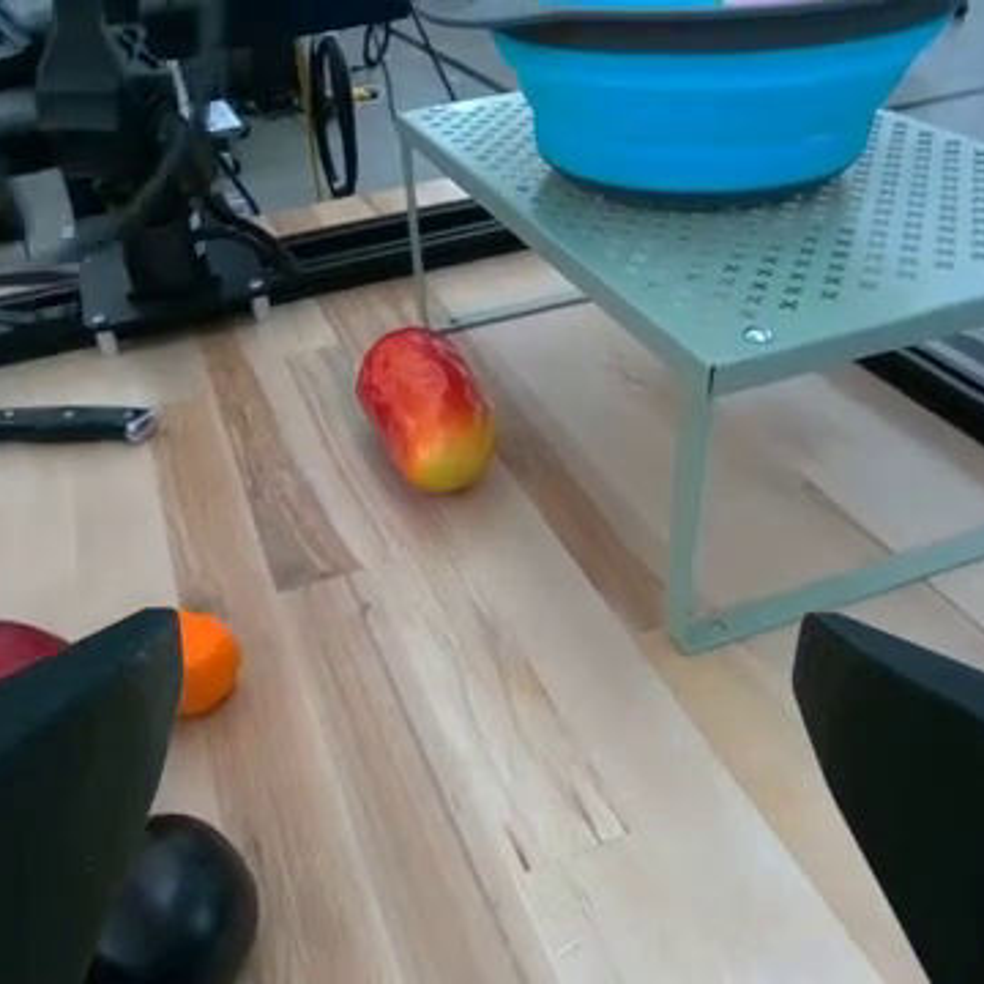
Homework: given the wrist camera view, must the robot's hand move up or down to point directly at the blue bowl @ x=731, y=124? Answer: Up
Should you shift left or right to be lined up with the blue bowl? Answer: Right
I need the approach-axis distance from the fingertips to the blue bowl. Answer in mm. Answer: 253 mm
